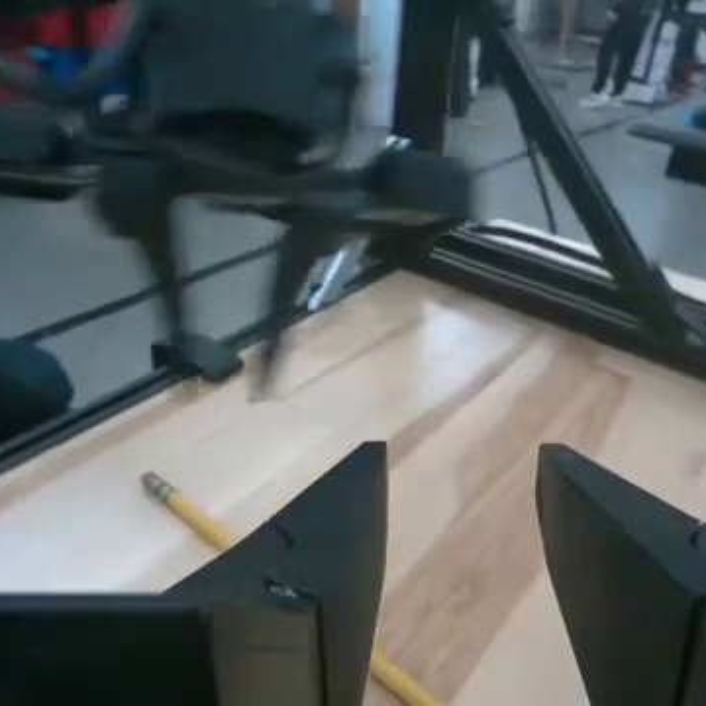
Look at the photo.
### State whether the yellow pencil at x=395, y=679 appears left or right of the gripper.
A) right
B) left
B

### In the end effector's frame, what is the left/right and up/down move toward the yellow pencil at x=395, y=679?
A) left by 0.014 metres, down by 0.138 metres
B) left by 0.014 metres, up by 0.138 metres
A

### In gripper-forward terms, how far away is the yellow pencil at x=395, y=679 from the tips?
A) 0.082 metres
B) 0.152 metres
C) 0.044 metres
A

